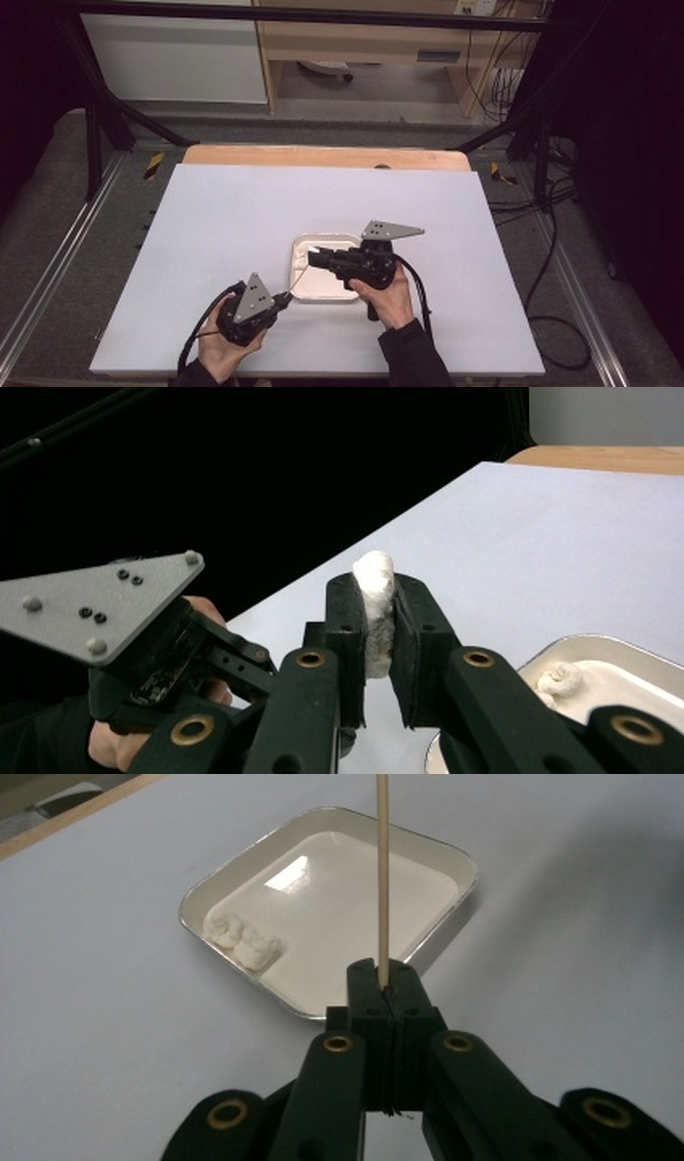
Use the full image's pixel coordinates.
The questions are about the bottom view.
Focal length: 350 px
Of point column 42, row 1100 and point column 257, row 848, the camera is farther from point column 257, row 848.
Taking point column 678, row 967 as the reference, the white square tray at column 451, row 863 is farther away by 53 millimetres.
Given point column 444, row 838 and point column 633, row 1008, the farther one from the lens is point column 444, row 838.
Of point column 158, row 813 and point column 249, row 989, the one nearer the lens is point column 249, row 989.
